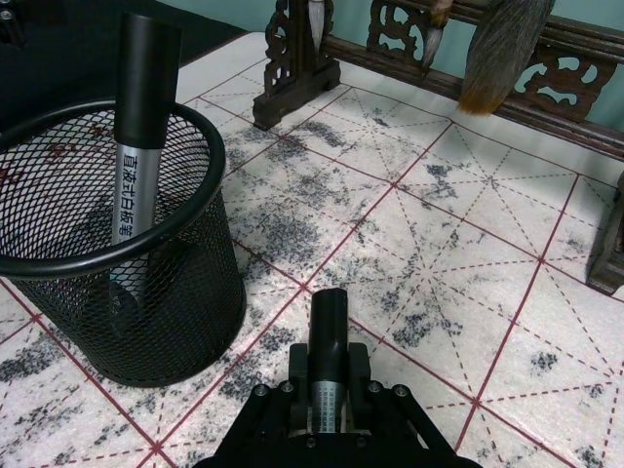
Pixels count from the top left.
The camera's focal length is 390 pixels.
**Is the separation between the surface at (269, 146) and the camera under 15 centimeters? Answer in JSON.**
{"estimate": false}

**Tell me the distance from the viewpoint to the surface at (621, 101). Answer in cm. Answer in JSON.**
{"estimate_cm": 27.8}

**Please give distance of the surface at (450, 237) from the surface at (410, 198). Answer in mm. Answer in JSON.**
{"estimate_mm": 38}

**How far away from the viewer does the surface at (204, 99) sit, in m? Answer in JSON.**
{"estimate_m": 0.336}

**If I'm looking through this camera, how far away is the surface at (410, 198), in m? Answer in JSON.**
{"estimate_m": 0.255}

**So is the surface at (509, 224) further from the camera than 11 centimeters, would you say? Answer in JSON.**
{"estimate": true}

